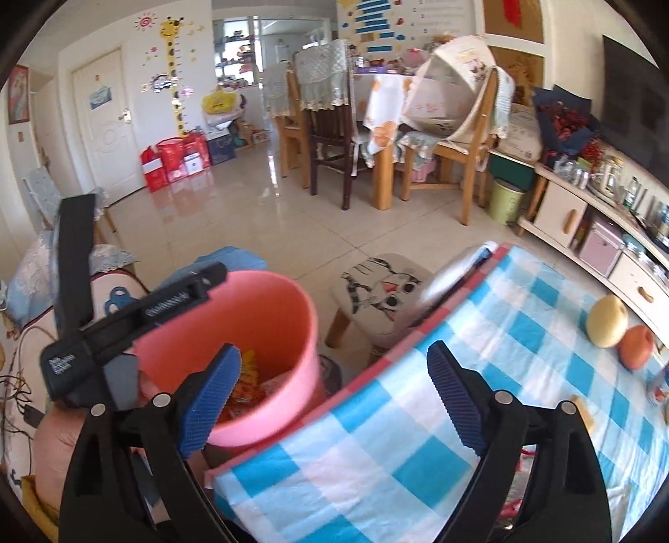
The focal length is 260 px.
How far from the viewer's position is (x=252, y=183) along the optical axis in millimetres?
1922

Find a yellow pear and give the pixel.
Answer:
(606, 322)

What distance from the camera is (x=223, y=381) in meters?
0.088

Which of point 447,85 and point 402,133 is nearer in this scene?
point 447,85

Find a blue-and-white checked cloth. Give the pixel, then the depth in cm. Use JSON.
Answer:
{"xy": [503, 351], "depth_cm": 26.0}

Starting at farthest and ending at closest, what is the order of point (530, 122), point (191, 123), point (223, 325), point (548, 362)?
point (191, 123)
point (530, 122)
point (223, 325)
point (548, 362)

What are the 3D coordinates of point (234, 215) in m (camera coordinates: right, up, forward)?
(-0.656, 0.392, 1.533)

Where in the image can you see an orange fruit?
(636,347)

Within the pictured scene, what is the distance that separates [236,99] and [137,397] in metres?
3.242

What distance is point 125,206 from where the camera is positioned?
200.2 cm

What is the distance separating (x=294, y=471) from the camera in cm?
17.9

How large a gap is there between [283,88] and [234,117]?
5.501 ft

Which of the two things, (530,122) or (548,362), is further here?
(530,122)

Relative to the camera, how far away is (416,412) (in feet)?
0.723

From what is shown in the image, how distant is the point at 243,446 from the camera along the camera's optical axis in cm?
19.7

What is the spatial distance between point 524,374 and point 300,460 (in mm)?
267

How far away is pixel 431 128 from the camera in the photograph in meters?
1.182

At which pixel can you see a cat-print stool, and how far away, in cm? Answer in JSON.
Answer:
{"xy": [385, 293], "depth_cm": 60.3}

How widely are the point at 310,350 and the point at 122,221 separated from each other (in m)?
2.541

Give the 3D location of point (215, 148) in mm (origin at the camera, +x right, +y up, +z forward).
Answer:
(-1374, 1449, 2425)

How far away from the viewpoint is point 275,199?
165.2 cm
